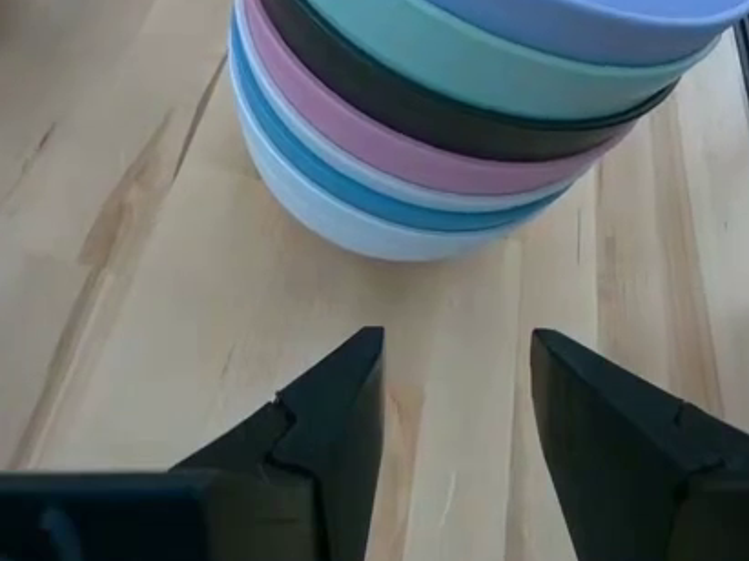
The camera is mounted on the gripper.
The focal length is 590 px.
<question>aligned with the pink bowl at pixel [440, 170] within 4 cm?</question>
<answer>Yes.</answer>
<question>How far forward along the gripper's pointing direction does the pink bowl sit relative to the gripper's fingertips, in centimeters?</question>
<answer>Estimated 7 cm.</answer>
